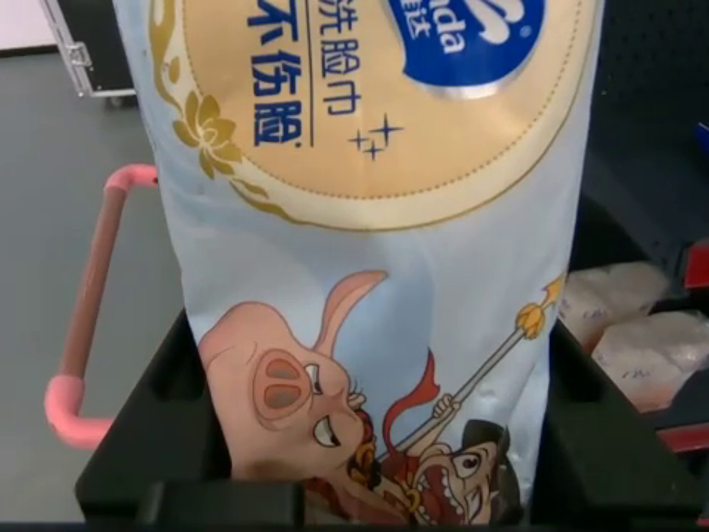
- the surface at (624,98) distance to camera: 0.70 m.
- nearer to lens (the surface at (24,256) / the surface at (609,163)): The surface at (609,163).
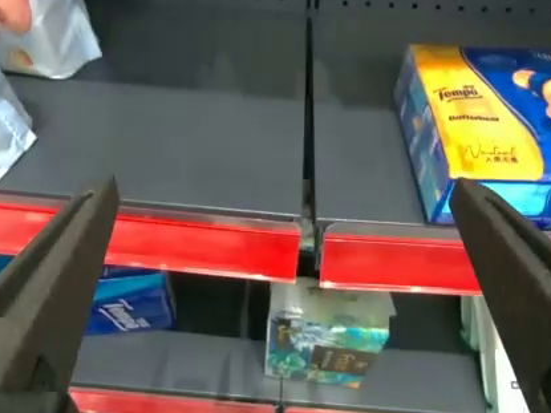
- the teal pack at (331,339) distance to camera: 0.49 m.
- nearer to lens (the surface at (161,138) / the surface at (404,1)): The surface at (161,138).
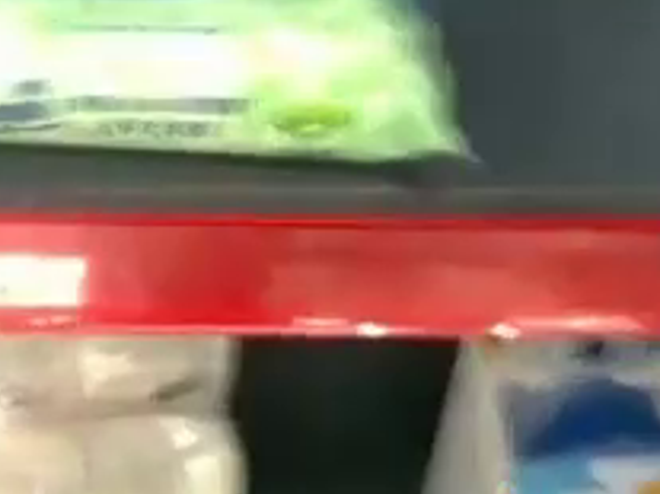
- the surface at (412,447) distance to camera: 0.76 m.
